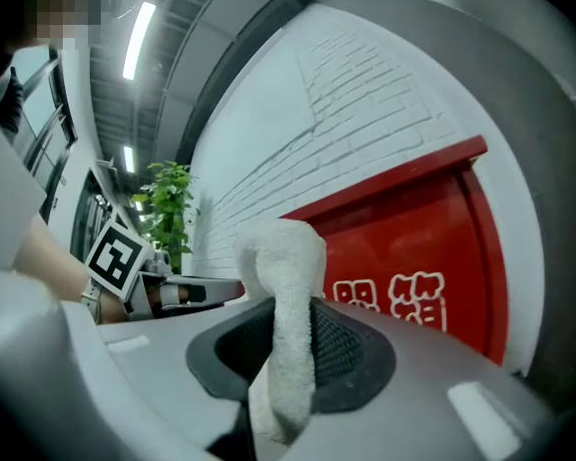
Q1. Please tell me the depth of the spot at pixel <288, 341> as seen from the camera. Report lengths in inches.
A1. Roughly 3.3 in.

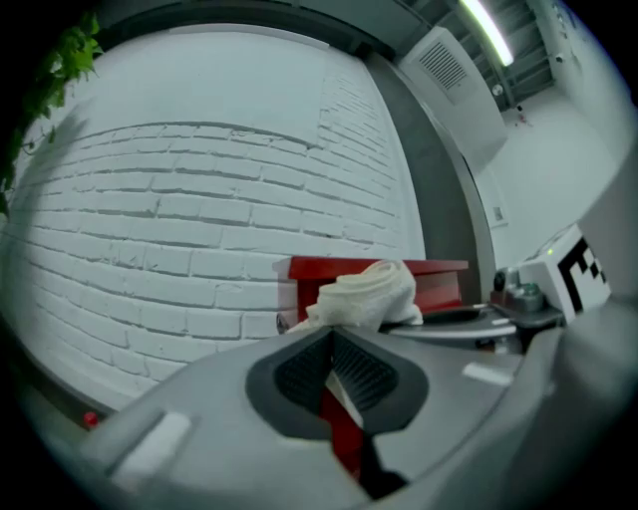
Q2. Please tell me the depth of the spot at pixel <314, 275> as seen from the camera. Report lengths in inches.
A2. Roughly 4.4 in.

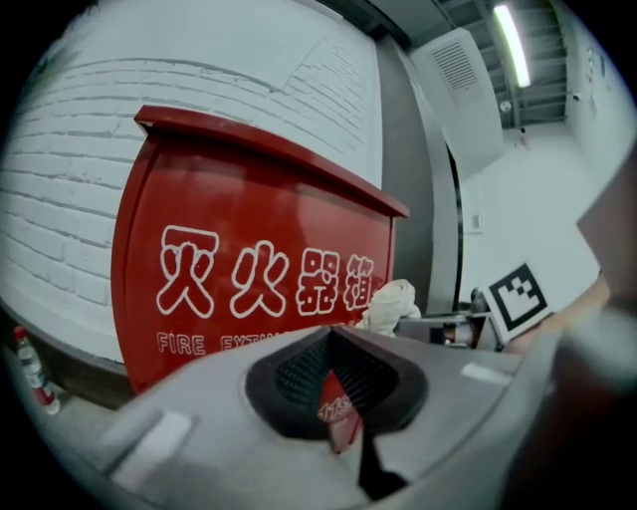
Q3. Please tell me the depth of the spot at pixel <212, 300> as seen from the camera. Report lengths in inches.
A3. Roughly 3.9 in.

